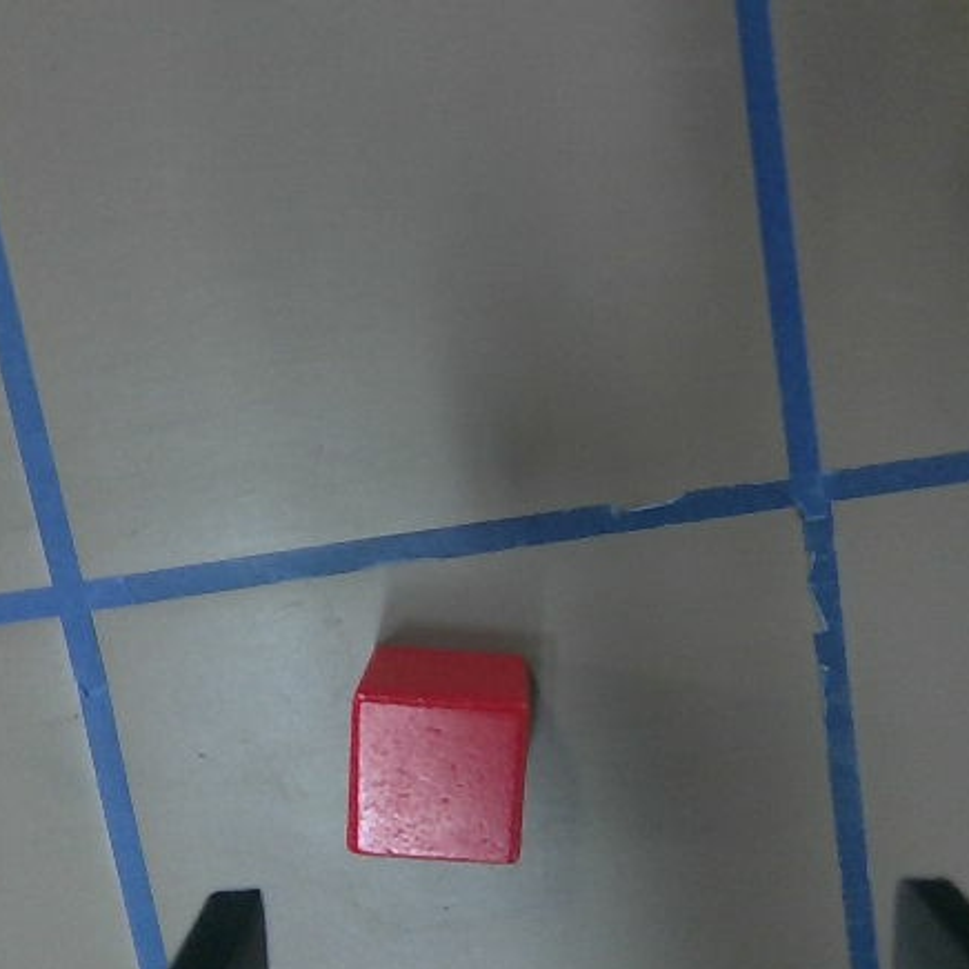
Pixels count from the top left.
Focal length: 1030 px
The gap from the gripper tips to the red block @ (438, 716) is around 128 millimetres.
